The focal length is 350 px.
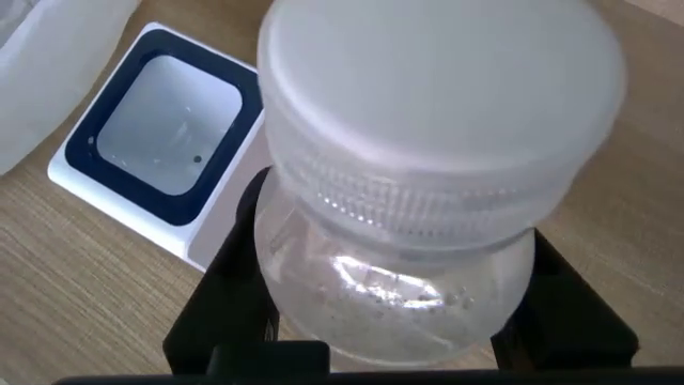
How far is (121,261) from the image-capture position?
0.728ft

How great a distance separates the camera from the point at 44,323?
0.209 m

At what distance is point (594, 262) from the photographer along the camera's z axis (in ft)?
0.737

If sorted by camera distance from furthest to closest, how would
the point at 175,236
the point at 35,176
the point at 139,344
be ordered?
1. the point at 35,176
2. the point at 139,344
3. the point at 175,236

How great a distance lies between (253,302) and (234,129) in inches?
4.80

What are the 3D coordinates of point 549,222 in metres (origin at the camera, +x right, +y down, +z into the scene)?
(0.141, 0.022, 0.234)

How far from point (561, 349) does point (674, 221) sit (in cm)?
24.9

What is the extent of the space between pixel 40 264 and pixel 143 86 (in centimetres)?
13.7

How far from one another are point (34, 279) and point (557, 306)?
0.280m

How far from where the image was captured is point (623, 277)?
22.2 cm

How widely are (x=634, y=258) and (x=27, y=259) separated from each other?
1.289 ft

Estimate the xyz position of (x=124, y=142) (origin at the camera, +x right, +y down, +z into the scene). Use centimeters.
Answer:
(-11.5, -2.5, 18.5)

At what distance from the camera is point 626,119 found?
0.265 m

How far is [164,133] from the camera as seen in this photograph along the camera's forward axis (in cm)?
18.5

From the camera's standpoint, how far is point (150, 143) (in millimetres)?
184

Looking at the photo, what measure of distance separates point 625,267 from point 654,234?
3.4 cm

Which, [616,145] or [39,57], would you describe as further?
[616,145]

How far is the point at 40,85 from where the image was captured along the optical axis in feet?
0.648

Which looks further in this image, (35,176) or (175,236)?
(35,176)

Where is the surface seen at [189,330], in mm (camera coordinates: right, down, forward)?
(-31, 29, 71)

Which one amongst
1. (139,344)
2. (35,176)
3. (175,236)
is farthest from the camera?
(35,176)

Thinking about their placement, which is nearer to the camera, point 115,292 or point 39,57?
point 39,57

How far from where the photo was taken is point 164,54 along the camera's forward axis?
19.3 centimetres
